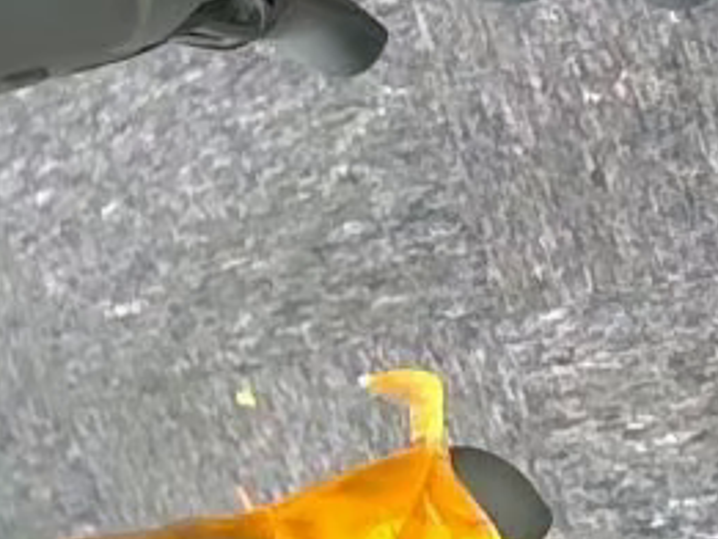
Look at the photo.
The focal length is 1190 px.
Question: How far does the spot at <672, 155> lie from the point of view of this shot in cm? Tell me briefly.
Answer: Its depth is about 63.9cm.

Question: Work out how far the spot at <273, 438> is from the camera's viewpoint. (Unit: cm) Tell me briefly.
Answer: Roughly 89.1cm.

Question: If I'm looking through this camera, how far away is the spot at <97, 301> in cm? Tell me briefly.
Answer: I'd estimate 98.6cm.

